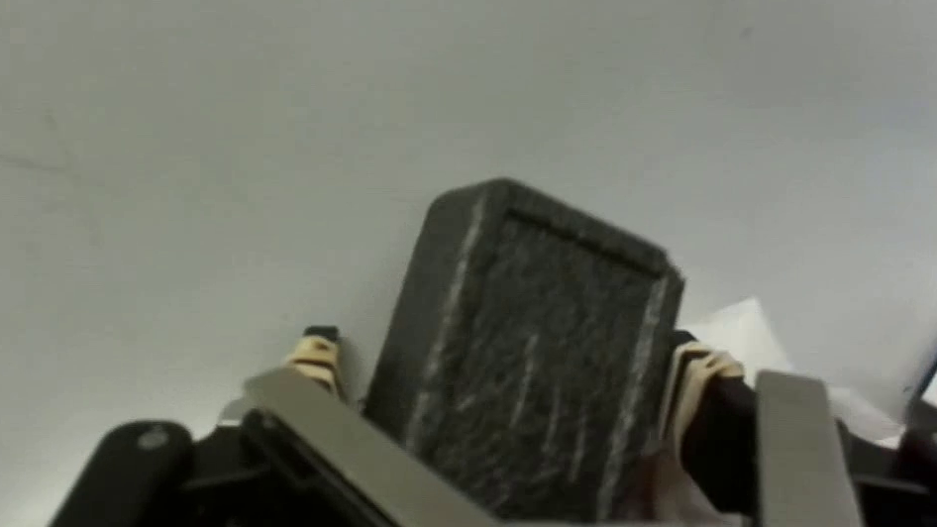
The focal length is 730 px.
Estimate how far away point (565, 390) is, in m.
0.14
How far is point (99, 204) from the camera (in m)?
0.13
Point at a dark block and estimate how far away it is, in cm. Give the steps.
Location: (514, 394)
Endpoints: (395, 312), (660, 398)
Span in the image = √((660 - 395)² + (398 - 312)²) = 279 px
Real span ≈ 5.9 cm
Depth = focal length · real span / span in the image = 730 · 5.9 / 279 = 15.4 cm
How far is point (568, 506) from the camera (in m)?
0.14
